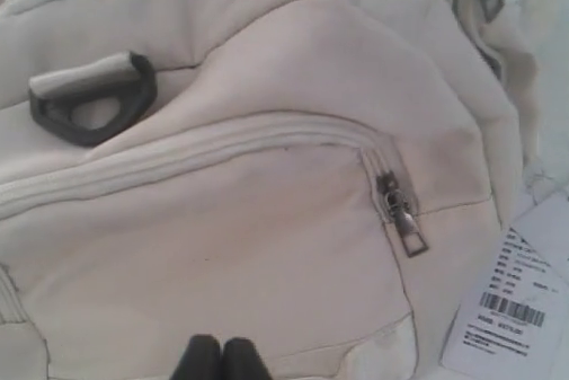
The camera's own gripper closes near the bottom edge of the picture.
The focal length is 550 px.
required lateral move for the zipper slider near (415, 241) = right
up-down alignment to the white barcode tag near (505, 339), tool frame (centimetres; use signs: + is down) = 8.2
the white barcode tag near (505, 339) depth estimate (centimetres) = 29.0
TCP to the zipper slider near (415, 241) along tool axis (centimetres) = 11.8
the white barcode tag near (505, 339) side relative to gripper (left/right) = right
